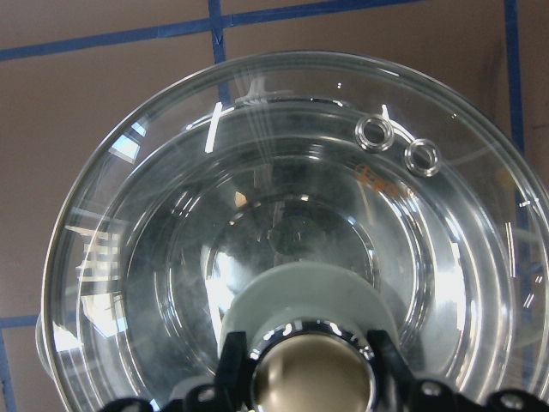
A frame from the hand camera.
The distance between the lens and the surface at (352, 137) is 8.4 inches.
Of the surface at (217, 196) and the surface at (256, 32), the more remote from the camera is the surface at (256, 32).
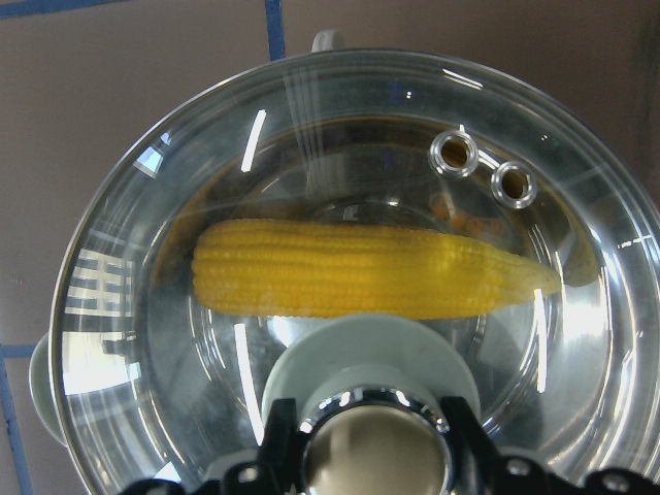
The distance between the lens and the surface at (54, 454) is 14.6 inches.
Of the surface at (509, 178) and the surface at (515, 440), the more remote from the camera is the surface at (515, 440).
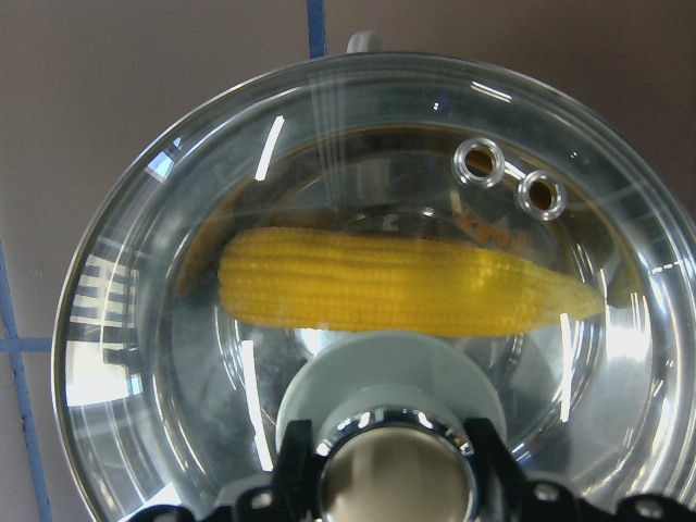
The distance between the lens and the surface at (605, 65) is 11.1 inches.
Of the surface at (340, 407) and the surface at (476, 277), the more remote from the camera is the surface at (476, 277).
